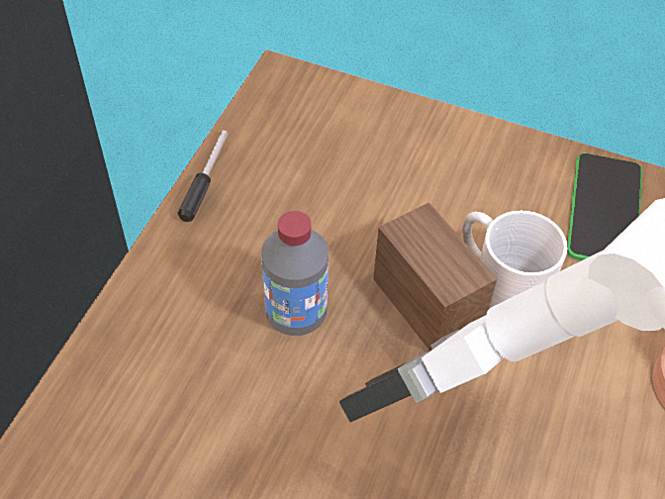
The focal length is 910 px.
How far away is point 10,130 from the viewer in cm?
123.7

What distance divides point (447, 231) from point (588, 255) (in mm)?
183

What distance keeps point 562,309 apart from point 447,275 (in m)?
0.246

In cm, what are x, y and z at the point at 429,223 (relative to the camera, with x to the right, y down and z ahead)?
(9.4, -2.5, 88.2)

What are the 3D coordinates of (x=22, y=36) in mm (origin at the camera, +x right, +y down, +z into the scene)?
(-404, -278, 1195)

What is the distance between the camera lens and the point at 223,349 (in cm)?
89.4

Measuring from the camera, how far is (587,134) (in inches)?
85.46

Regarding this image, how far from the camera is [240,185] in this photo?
1.021 m

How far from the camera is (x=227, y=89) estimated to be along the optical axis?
2.233m

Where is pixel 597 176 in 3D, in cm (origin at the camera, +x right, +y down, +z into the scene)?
(30.0, -8.2, 103.0)

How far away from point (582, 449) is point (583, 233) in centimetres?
24.9

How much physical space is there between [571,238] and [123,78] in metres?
1.541

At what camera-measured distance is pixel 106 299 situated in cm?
92.6

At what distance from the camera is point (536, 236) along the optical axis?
0.902 metres

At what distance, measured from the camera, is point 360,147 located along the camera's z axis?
41.74 inches

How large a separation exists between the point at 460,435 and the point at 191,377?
26.0cm

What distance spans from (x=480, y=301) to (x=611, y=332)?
0.509 feet

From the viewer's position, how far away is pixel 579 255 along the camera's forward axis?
0.963 meters
